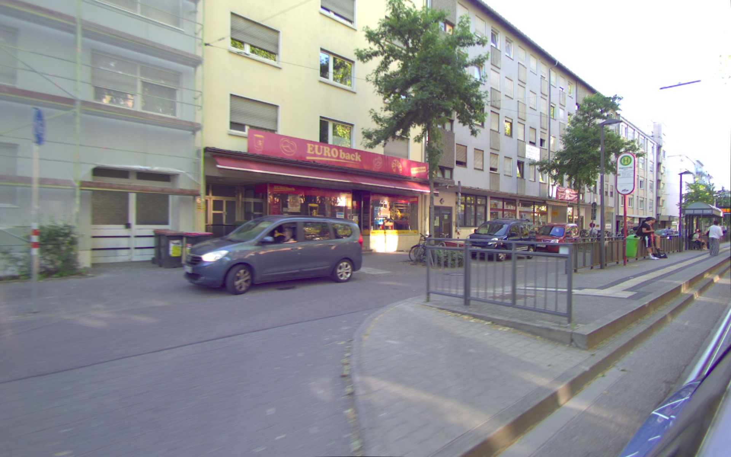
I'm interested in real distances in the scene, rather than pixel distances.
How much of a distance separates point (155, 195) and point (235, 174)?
103 inches

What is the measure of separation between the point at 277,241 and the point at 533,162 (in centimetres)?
2121

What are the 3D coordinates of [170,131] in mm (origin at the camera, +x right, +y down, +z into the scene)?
(-5950, -2789, 11829)

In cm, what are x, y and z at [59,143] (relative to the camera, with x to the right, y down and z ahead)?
(-792, -204, 995)

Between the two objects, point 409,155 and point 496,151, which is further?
point 496,151

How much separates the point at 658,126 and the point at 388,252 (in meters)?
67.9

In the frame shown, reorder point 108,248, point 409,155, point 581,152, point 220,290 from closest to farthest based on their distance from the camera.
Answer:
point 220,290 < point 108,248 < point 409,155 < point 581,152

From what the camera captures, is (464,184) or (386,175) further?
(464,184)

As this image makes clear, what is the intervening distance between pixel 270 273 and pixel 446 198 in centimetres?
1561

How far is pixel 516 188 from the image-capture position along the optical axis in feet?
91.0

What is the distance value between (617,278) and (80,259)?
1384 cm

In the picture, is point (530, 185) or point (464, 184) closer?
point (464, 184)

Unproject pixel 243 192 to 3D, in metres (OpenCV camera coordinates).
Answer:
(-5.02, -1.28, 16.15)

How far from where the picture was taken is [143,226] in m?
12.2

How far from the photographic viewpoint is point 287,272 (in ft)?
28.4

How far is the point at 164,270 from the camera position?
1054 cm

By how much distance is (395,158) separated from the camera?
1790 cm

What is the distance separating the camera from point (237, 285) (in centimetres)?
791

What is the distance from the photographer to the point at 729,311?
6.88 m

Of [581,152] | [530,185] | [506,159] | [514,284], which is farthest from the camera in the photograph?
[530,185]

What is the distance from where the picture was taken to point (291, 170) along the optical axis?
13.6 m

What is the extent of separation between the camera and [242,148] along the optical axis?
44.8ft

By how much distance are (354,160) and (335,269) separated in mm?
7540
